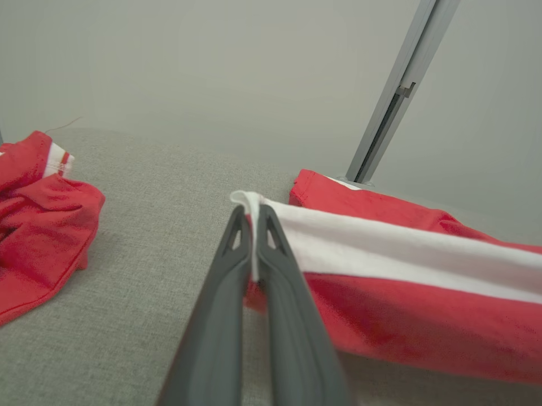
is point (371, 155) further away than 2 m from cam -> nope
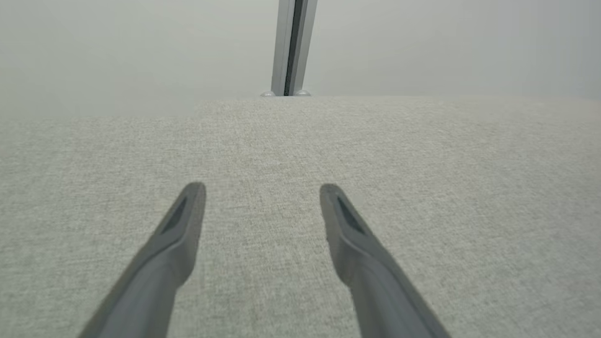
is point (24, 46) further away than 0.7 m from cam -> nope
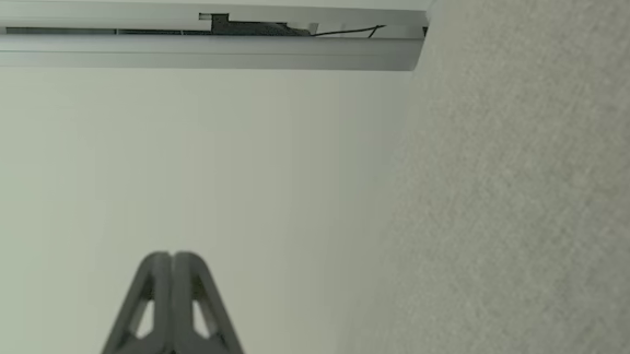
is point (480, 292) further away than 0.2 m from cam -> yep
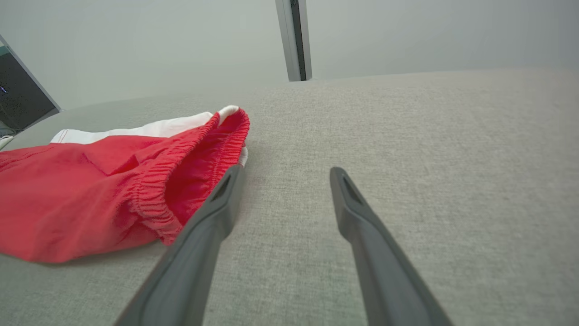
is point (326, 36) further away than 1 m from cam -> nope
